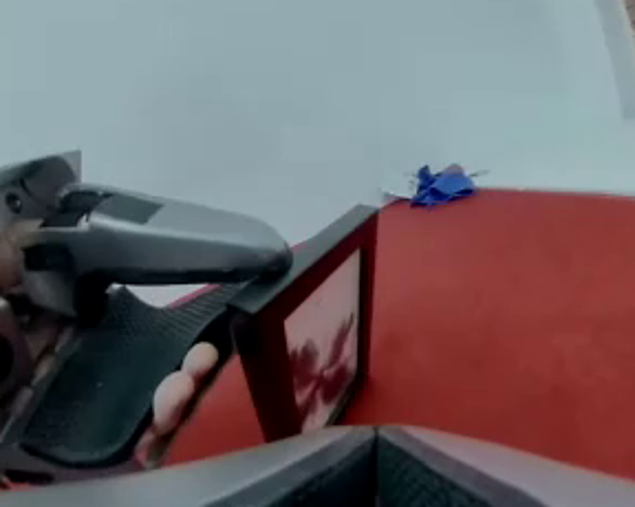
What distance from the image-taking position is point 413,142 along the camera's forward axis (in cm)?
84.6

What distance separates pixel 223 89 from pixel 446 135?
1.950 feet

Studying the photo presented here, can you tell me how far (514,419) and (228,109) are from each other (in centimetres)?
78.5

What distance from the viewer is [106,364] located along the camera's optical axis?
0.406 feet

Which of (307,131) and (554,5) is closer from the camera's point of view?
(307,131)

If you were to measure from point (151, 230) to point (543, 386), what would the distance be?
238mm

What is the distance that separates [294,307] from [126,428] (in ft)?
0.25

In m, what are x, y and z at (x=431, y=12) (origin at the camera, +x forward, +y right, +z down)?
(0.793, 0.299, -0.693)

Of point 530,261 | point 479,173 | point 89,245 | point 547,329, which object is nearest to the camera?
point 89,245

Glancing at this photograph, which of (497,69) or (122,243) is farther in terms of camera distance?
(497,69)

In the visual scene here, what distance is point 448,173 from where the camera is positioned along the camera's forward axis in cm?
78.1

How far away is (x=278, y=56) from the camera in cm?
73.7

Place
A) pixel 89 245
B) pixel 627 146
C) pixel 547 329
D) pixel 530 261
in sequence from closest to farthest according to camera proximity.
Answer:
pixel 89 245
pixel 547 329
pixel 530 261
pixel 627 146

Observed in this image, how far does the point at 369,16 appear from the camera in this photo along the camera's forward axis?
76.2 cm

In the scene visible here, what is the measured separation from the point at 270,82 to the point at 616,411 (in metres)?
0.84

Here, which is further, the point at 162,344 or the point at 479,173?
the point at 479,173

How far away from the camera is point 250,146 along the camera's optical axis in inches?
29.99

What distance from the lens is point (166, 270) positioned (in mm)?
122

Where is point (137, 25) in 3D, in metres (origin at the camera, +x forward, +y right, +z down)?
(0.653, -0.425, -0.516)

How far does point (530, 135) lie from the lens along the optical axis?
0.93 metres

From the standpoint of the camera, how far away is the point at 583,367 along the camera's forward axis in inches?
6.91

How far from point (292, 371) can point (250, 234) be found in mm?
65

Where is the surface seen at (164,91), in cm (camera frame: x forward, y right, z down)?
(69.6, -35.1, -36.1)
